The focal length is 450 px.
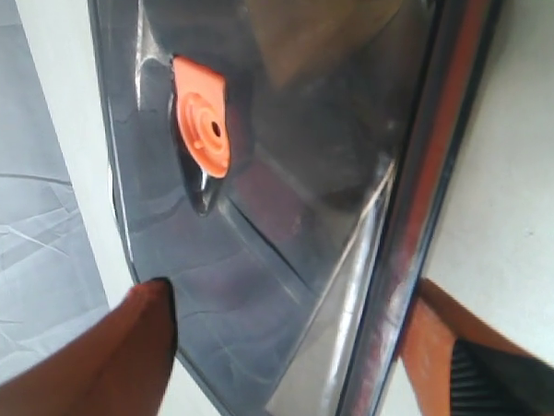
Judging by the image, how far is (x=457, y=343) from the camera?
0.282ft

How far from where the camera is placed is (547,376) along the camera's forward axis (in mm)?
74

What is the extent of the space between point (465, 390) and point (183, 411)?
485 mm

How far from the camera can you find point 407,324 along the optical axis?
112 mm

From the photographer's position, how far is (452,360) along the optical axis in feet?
0.289

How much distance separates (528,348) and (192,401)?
0.384 meters

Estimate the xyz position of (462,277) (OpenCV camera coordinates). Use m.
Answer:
(0.073, 0.027, 0.180)

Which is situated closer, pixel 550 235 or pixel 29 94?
pixel 550 235

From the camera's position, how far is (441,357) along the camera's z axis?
94 mm

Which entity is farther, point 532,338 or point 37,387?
point 532,338

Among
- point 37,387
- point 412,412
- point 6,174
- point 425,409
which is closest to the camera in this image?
point 37,387

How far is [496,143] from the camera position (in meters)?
0.151

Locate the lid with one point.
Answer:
(292, 128)

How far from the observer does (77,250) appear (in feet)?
2.139

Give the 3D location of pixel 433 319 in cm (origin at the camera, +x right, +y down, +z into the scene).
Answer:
(3.3, 2.3, 9.6)

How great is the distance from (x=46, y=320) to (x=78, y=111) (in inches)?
12.87

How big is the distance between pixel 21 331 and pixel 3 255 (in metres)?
0.107

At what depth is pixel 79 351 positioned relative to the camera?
8.2 centimetres
